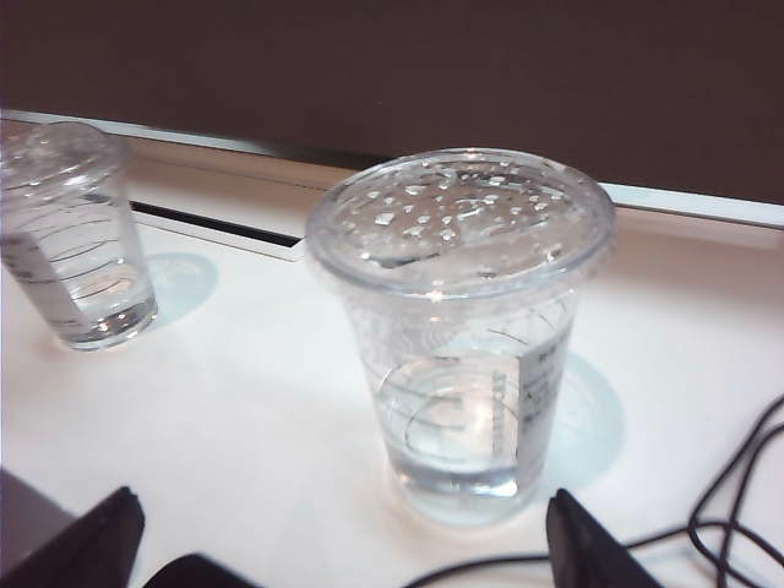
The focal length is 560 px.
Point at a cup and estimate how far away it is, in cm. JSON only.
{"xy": [71, 250], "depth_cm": 29.8}
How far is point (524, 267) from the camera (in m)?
0.150
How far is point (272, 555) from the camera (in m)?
0.217
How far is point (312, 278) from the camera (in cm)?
38.0
